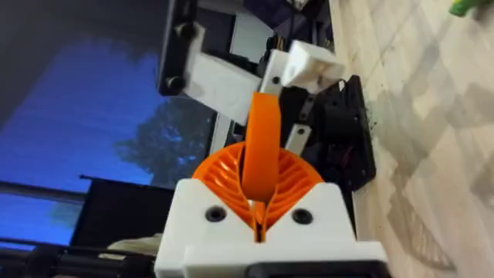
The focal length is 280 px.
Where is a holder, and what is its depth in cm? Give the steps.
Pixel: (309, 63)
Endpoints: (307, 89), (320, 47)
Span in the image = √((320 − 307)² + (89 − 47)²) = 44 px
Actual span ≈ 3.9 cm
Depth = focal length × actual span / span in the image = 280 × 3.9 / 44 = 24.8 cm
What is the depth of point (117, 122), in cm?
215.9
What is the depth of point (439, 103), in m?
0.31
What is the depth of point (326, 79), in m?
0.25
